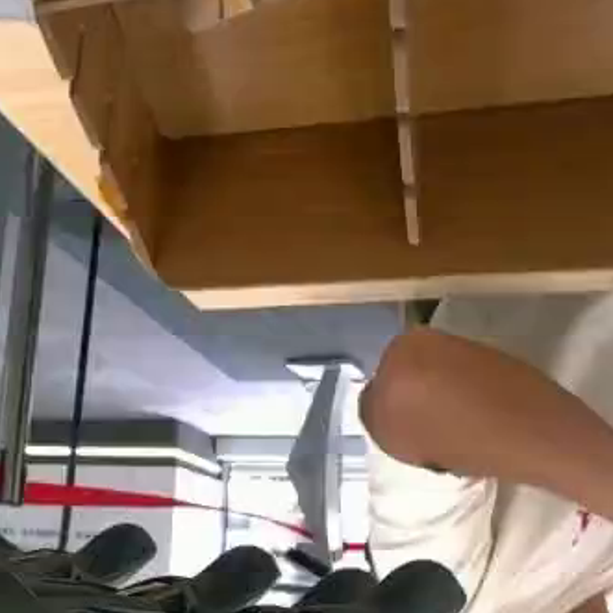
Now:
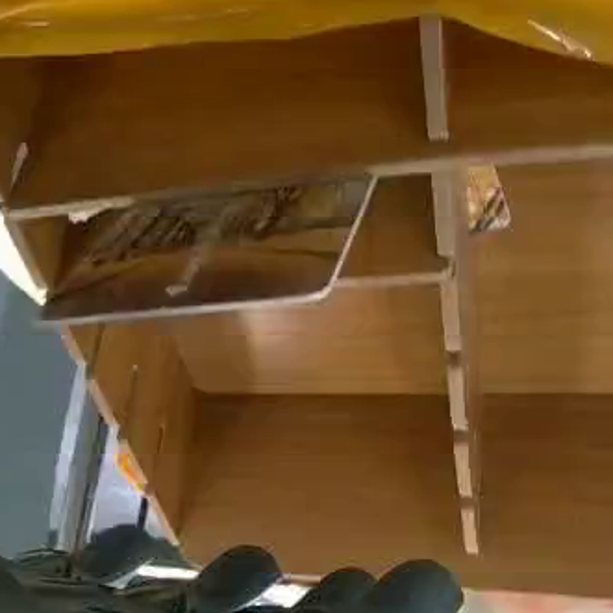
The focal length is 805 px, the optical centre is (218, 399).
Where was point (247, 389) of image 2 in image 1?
[207, 132]
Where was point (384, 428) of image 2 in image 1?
[332, 153]
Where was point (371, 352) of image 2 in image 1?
[319, 80]
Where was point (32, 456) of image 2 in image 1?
out of view
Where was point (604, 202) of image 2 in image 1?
out of view
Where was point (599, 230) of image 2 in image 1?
out of view
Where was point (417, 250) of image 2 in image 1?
out of view
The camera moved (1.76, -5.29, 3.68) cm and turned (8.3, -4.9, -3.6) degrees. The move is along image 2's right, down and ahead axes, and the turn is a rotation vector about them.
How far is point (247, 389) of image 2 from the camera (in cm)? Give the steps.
Same point in image 1: (207, 132)
Lens distortion: small
Corrected for the turn = (207, 132) rotated by (-8.3, 4.9, 3.6) degrees = (288, 258)
Parallax in y = 258 - 389 = -131 px
Pixels from centre = 258 - 399 = -141 px
Depth = (focal length * move down - pixels from centre * move ahead) / parallax = (805 * (-5.29) - (-141) * 3.68) / (-131) = (-4258.45 - (-518.88)) / (-131) = -3739.57 / (-131) = 28.5 cm
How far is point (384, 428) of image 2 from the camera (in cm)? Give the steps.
Same point in image 1: (332, 153)
Lens distortion: small
Corrected for the turn = (332, 153) rotated by (-8.3, 4.9, 3.6) degrees = (410, 283)
Parallax in y = 283 - 428 = -145 px
Pixels from centre = 283 - 399 = -116 px
Depth = (focal length * move down - pixels from centre * move ahead) / parallax = (805 * (-5.29) - (-116) * 3.68) / (-145) = (-4258.45 - (-426.88)) / (-145) = -3831.57 / (-145) = 26.4 cm
